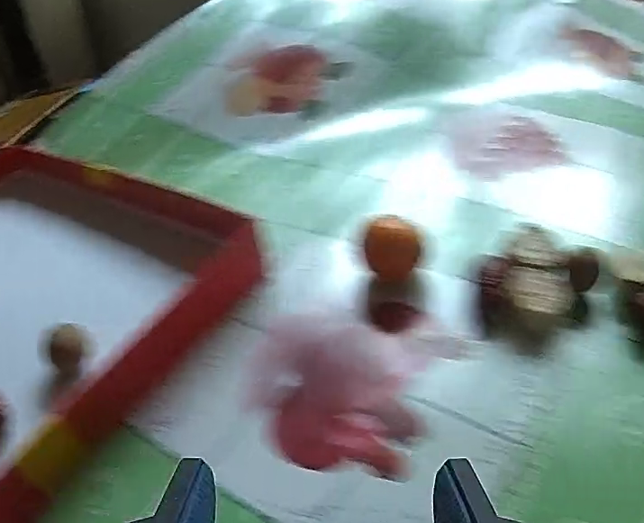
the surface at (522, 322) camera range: 8.4 inches.
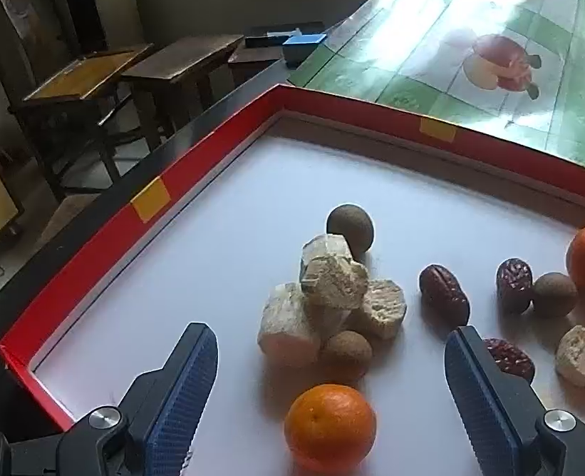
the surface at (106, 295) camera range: 9.1 inches.
